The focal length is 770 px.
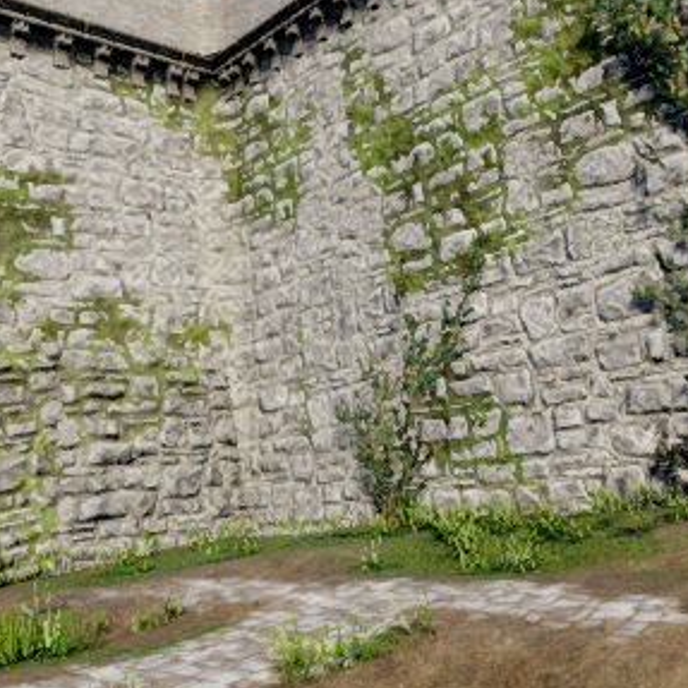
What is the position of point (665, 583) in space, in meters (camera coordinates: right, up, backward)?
(3.61, -2.64, -8.66)

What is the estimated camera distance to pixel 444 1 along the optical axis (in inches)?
635

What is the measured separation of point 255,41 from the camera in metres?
21.2

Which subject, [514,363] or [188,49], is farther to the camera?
[188,49]

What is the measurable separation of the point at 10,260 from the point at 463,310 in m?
10.5

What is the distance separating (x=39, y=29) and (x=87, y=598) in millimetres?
13696

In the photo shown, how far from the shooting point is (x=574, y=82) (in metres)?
13.6

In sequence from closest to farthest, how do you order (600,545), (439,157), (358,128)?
(600,545)
(439,157)
(358,128)

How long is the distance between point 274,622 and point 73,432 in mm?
9664

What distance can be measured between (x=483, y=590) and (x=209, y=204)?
50.2ft

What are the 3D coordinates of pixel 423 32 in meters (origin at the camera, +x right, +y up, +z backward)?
(1.76, 7.14, -16.65)

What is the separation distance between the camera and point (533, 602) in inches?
350

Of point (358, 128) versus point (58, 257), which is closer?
point (358, 128)

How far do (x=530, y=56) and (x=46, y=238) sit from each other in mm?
12162

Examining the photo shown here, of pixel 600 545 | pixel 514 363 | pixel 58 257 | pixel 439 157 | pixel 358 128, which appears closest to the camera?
pixel 600 545

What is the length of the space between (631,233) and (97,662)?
9.72 metres

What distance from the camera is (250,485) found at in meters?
21.2

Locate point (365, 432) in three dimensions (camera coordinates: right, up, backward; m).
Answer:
(0.59, -1.82, -17.62)

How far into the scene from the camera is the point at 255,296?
21.4 metres

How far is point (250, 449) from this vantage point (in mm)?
21284

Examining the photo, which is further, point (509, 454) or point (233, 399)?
point (233, 399)

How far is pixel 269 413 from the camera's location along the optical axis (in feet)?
67.9

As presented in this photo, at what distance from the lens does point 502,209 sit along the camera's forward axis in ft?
49.0
